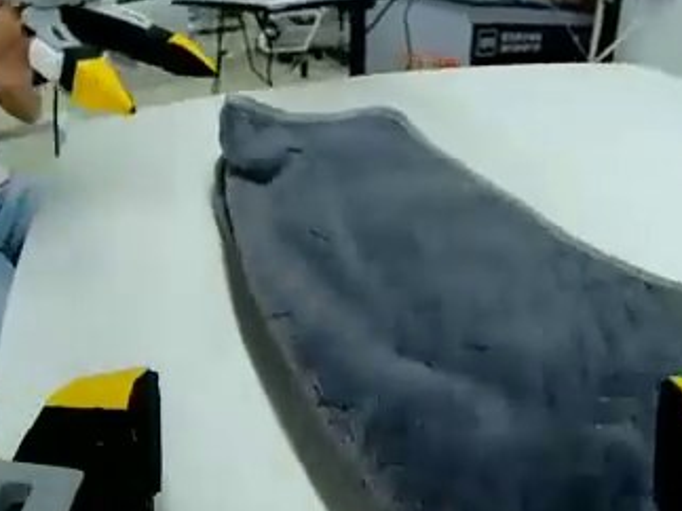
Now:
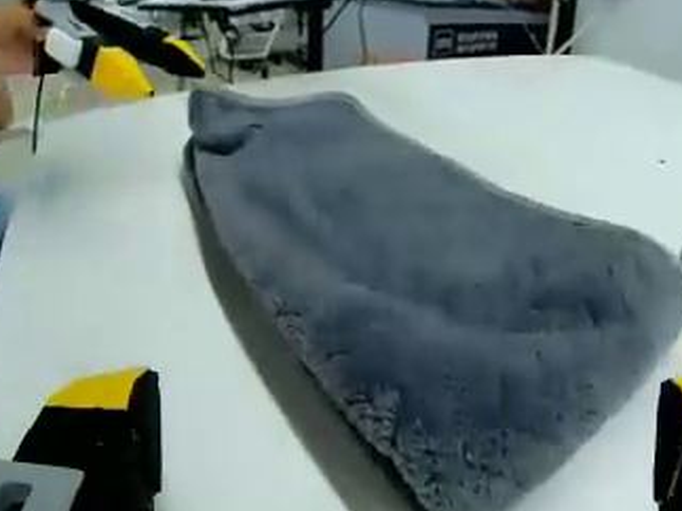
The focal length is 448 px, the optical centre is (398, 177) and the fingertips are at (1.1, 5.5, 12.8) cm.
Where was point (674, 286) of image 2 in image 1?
out of view
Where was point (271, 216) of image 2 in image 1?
[310, 266]
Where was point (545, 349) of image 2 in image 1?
[615, 446]
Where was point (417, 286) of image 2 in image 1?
[476, 356]
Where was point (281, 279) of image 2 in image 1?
[324, 353]
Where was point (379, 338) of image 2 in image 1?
[436, 435]
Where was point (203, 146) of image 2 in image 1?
[235, 170]
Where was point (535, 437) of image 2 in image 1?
out of view
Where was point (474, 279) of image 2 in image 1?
[538, 352]
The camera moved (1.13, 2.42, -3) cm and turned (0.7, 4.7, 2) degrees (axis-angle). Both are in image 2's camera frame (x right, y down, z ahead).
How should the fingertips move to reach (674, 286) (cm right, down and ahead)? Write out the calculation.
In image 1: out of view, so can't triangulate
Depth ≈ 17.4 cm
Right of the camera ≈ 12.8 cm
Down from the camera ≈ 5.0 cm
From the fingertips = (right, down, depth) - fingertips = (12.8, 5.0, 17.4) - (1.1, 5.5, 12.8) = (11.7, -0.5, 4.6) cm
Between the fingers? no
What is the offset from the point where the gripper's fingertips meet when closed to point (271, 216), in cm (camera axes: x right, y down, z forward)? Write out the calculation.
In image 1: (310, 266)
Lens distortion: small
Without the rotation = (310, 266) rotated by (-0.7, -4.7, -2) degrees = (274, 277)
Shift in y = 277 - 216 = 61 px
Pixels from centre = 277 - 177 = 100 px
Depth = (focal length * move down - pixels from centre * move ahead) / shift = (448 * 2.42 - 100 * (-3)) / 61 = (1084.16 - (-300)) / 61 = 1384.16 / 61 = 22.7 cm
Right of the camera ≈ -6.6 cm
Down from the camera ≈ 2.0 cm
From the fingertips = (right, down, depth) - fingertips = (-6.6, 2.0, 22.7) - (1.1, 5.5, 12.8) = (-7.7, -3.5, 9.9) cm
Between the fingers? no
